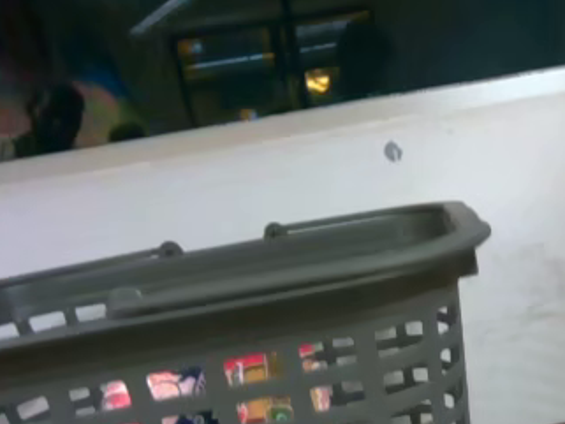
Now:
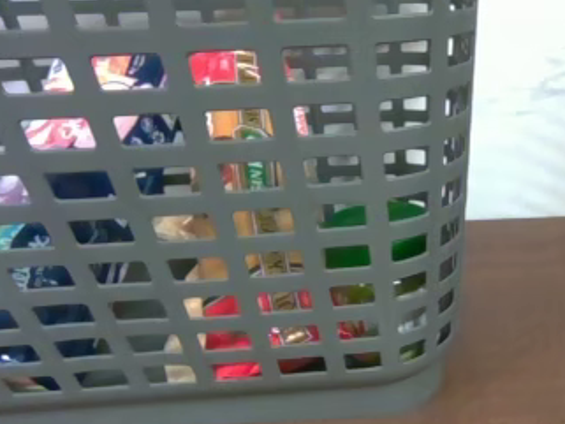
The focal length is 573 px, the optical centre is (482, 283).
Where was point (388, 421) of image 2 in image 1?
out of view
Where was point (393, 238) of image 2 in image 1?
out of view
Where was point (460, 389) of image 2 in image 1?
out of view
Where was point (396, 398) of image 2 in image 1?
out of view
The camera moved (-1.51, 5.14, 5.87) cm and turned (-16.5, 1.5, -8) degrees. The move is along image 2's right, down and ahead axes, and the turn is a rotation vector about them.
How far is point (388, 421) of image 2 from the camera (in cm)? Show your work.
In image 1: out of view, so can't triangulate
Estimated depth ≈ 35.3 cm
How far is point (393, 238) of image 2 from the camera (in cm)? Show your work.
In image 1: out of view, so can't triangulate
Estimated depth ≈ 28.5 cm
